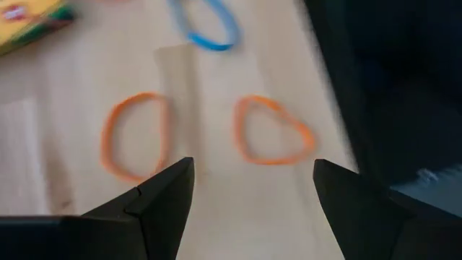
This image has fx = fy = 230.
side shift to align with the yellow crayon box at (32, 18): Left 16 centimetres.
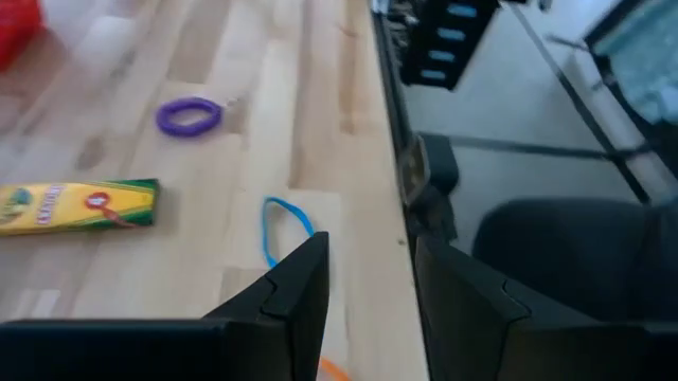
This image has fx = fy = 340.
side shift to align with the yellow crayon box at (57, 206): Left 20 centimetres.
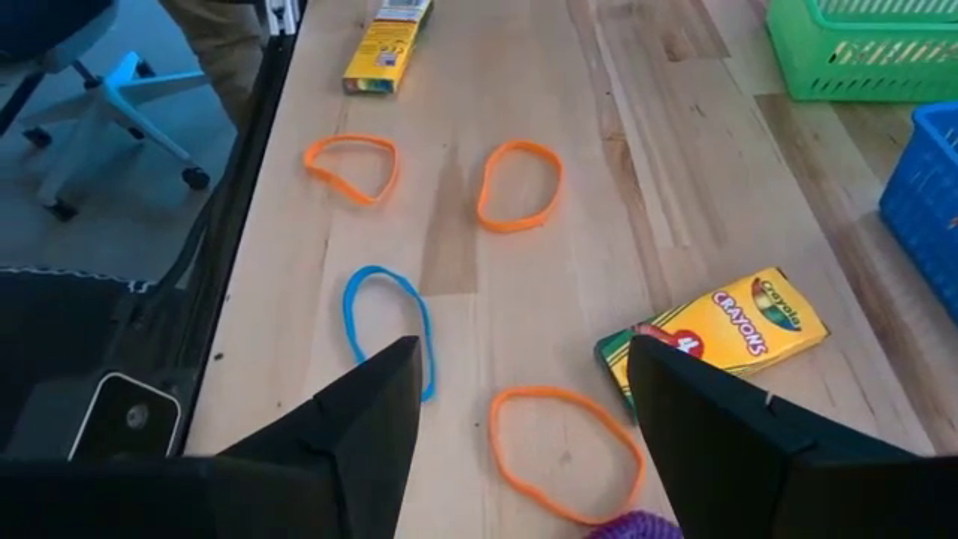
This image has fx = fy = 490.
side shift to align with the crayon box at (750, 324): Right 11 centimetres.
